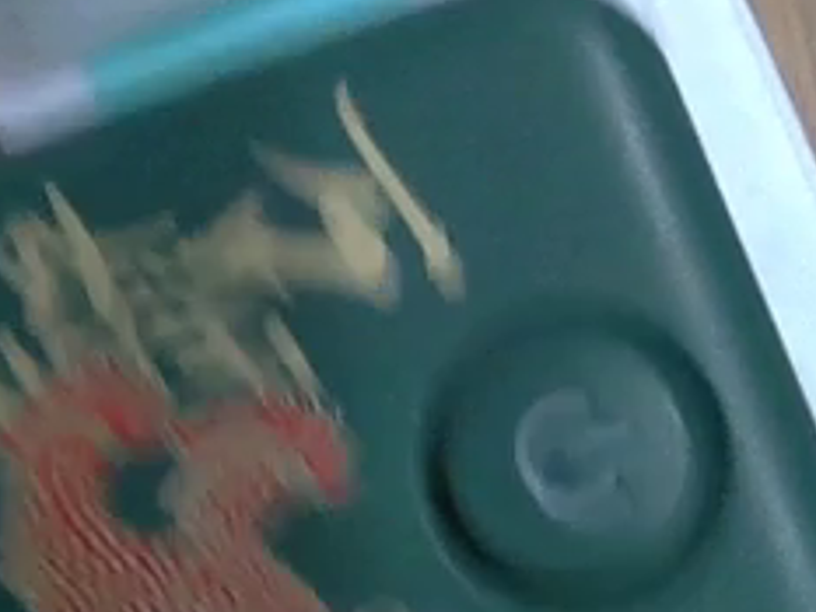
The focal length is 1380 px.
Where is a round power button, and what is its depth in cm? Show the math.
Location: (576, 442)
Edge pixels: (439, 465), (712, 465)
Apparent span = 712 - 439 = 273 px
Physical span ~ 1.4 cm
Distance from the camera = focal length * physical span / apparent span = 1380 * 1.4 / 273 = 7.1 cm
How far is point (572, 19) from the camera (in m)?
0.076
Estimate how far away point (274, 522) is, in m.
0.070
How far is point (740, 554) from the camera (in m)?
0.068
